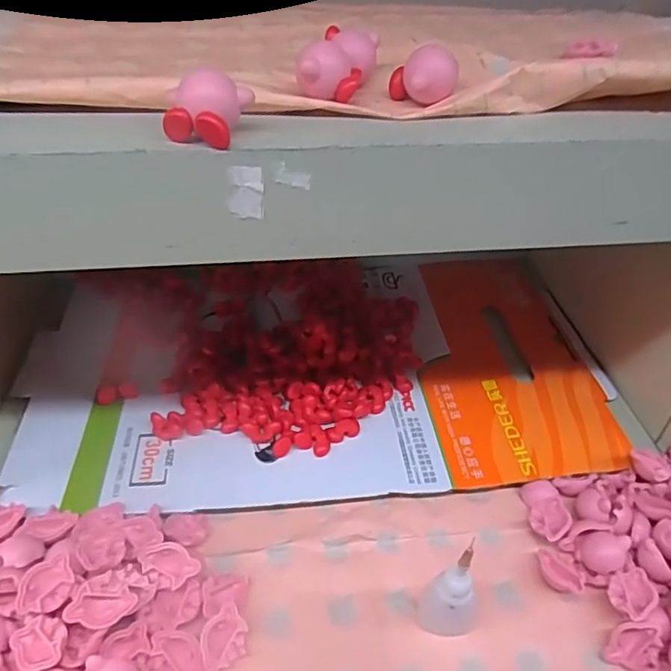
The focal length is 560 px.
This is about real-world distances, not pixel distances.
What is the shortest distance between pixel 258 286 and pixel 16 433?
26.8 centimetres

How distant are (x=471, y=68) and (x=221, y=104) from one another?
0.168 metres

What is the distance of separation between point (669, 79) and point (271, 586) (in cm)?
38.1

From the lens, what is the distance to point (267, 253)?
11.39 inches

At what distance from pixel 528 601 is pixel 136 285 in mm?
459

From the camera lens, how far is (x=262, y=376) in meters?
0.494

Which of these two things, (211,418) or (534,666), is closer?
(534,666)

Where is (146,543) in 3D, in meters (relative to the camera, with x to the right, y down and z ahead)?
(-0.123, 0.135, 0.366)

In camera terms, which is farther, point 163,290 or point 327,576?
point 163,290

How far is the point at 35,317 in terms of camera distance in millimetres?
549

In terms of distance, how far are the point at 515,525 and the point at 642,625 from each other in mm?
98

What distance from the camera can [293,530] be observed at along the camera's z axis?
410 mm

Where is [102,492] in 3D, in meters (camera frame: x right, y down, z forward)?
(-0.171, 0.115, 0.412)

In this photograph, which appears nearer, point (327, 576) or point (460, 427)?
point (327, 576)

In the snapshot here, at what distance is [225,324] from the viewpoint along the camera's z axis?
1.829 feet

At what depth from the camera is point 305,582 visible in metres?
0.382

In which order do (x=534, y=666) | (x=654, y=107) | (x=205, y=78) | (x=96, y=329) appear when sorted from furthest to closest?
(x=96, y=329)
(x=534, y=666)
(x=654, y=107)
(x=205, y=78)

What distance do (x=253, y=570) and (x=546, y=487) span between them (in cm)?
22.9

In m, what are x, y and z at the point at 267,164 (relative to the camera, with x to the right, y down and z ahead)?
(-0.031, -0.079, 0.259)

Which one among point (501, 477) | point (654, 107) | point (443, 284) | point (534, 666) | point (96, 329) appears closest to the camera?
point (654, 107)

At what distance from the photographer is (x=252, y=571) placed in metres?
0.384

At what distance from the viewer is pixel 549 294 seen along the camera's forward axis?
0.605m

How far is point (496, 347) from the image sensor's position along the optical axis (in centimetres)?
55.1
